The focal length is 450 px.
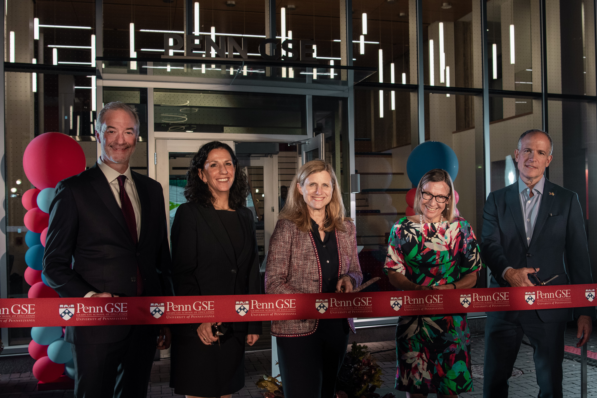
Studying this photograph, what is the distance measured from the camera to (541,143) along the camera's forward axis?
2789 millimetres

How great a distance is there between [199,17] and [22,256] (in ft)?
11.7

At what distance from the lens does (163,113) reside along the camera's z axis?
5547 mm

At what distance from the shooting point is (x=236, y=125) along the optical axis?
230 inches

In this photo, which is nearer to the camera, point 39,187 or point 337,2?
point 39,187

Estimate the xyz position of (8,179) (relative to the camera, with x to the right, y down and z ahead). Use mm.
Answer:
(-3267, -216, 5105)

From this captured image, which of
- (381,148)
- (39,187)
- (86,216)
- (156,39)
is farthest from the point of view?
(381,148)

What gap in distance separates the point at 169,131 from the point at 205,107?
0.56 meters

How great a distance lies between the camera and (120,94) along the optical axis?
5.34 meters

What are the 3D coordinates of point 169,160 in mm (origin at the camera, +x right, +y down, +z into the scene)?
(-1593, -474, 5598)

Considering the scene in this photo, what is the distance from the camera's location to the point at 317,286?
2367 millimetres

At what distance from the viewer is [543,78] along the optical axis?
6938mm

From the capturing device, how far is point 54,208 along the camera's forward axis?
216cm

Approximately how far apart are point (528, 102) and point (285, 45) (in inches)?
165

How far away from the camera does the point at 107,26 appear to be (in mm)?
5445

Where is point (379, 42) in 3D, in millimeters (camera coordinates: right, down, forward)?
(1131, -2190, 6320)

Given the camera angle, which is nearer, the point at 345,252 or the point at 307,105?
the point at 345,252

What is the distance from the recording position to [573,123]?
23.1ft

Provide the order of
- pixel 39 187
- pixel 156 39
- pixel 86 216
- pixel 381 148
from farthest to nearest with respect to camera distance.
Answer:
pixel 381 148 → pixel 156 39 → pixel 39 187 → pixel 86 216

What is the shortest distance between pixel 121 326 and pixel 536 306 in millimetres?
2307

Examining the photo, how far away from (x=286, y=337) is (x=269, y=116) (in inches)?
162

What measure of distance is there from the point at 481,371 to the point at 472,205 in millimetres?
2694

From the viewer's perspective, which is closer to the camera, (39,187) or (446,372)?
(446,372)
